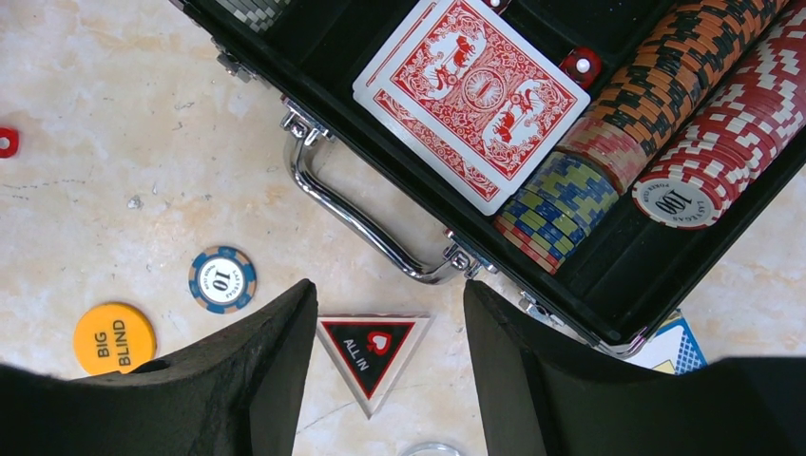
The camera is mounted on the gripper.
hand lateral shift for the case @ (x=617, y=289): 121 millimetres to the right
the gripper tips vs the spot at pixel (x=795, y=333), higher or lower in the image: higher
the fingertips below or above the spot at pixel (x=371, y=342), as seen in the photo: above
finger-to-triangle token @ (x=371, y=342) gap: 103 millimetres
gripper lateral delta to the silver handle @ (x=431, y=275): 20 millimetres to the right
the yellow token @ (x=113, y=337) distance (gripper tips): 199 millimetres
